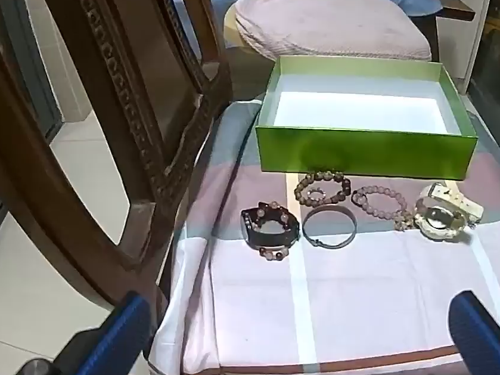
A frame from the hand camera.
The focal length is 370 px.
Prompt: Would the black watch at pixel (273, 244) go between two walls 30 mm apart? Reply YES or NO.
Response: NO

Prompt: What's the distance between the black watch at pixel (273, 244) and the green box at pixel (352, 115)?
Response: 10.5 in

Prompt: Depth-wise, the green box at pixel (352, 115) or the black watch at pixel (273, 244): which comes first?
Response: the black watch

